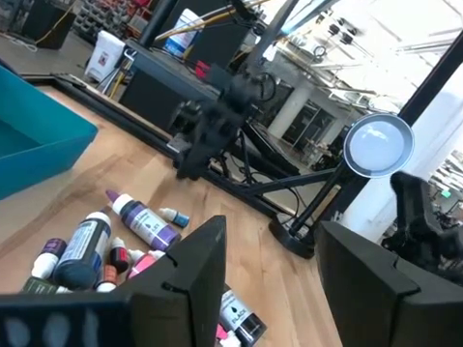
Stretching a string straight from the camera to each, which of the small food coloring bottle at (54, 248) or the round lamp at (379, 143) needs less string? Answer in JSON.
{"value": "the small food coloring bottle"}
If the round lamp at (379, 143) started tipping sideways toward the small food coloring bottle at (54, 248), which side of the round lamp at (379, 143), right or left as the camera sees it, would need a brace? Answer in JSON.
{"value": "left"}
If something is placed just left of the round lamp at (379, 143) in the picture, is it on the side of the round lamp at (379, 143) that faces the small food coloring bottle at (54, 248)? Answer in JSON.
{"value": "yes"}
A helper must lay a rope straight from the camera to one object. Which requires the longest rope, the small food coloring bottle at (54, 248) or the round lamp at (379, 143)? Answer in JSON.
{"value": "the round lamp"}
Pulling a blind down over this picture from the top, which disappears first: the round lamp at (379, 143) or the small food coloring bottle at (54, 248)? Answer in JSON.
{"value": "the round lamp"}
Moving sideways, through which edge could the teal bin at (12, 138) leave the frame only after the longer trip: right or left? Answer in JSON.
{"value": "right"}
